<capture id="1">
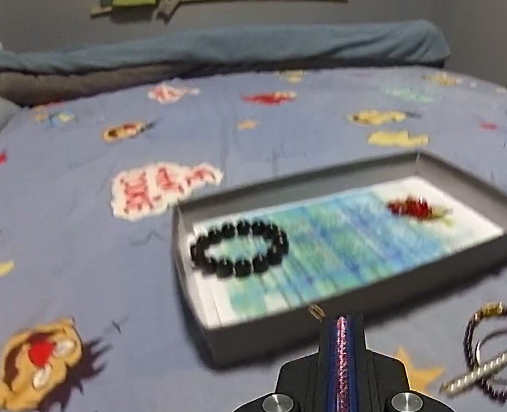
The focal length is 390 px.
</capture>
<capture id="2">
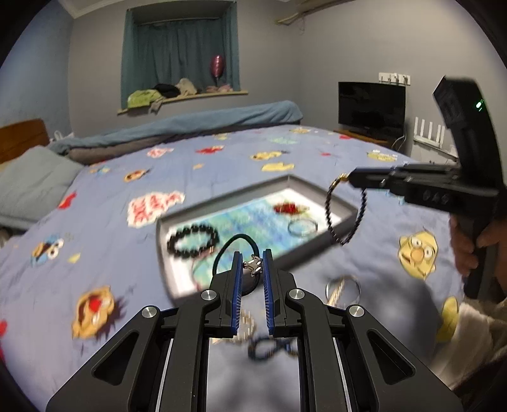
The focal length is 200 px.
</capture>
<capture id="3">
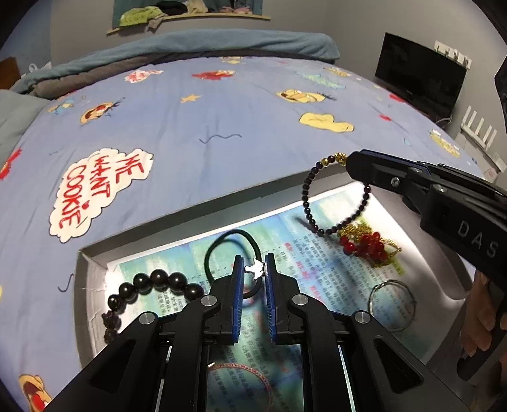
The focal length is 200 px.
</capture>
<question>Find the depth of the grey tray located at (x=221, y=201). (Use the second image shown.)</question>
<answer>37.2 centimetres</answer>
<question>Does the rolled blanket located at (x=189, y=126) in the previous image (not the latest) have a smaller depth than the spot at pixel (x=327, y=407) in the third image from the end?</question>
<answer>No</answer>
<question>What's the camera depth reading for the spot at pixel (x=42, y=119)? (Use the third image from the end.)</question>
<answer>84.9 centimetres</answer>
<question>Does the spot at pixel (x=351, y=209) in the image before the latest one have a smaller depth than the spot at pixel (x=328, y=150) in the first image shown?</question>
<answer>Yes</answer>
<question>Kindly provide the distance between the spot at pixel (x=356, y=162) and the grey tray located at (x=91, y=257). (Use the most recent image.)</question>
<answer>20.5 centimetres</answer>
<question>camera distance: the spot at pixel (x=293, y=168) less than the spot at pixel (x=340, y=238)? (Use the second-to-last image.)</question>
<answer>No</answer>
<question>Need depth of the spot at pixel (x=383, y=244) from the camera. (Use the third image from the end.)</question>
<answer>32.9 centimetres</answer>
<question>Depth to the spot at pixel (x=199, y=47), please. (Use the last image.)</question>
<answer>69.5 centimetres</answer>
